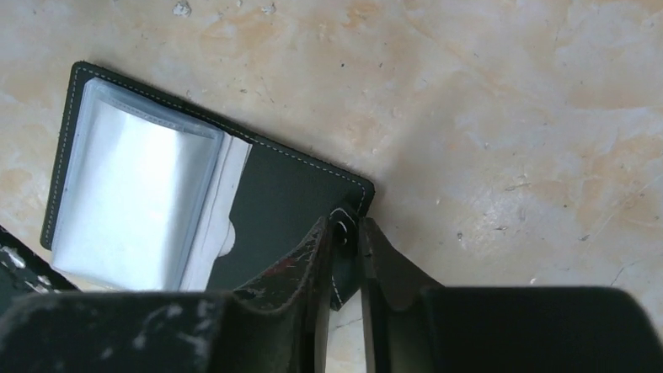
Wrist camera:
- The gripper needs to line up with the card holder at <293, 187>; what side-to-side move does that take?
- Left by 2.5 cm.
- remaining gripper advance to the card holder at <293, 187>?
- 2.3 cm.
